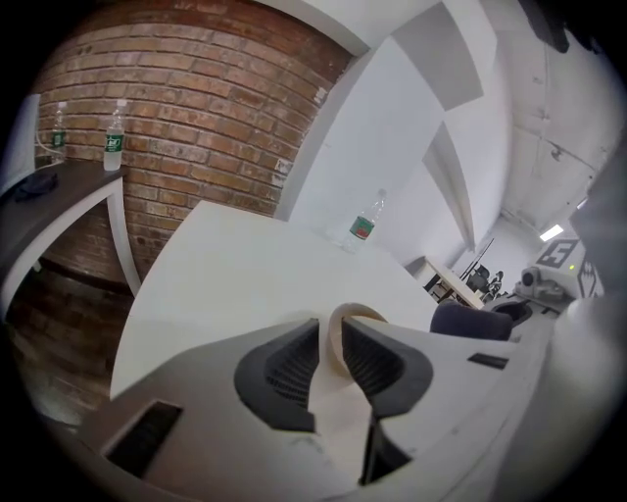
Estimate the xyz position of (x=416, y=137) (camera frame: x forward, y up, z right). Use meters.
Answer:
(0.436, 0.435, 0.371)

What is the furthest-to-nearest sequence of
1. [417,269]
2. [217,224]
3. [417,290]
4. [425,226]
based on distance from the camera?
1. [417,269]
2. [425,226]
3. [417,290]
4. [217,224]

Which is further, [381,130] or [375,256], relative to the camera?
[375,256]

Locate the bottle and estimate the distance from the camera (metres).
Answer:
[364, 225], 0.441 metres

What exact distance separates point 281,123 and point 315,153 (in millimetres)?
213

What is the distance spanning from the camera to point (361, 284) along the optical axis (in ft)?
1.199

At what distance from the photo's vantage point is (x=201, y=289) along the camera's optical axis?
0.517 ft

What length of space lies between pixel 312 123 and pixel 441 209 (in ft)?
4.499

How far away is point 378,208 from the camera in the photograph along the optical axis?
428 millimetres

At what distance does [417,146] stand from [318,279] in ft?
2.093

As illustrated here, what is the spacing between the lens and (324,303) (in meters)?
0.256

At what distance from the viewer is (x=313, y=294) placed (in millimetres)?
262

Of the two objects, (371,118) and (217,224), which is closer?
(217,224)

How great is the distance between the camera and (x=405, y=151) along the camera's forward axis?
458mm

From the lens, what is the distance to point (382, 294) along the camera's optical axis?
0.375 meters

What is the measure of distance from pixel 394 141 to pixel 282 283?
57.0cm

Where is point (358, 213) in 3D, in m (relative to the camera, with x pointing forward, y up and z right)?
(0.544, 0.136, 0.139)

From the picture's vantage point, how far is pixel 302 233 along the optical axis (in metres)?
0.440
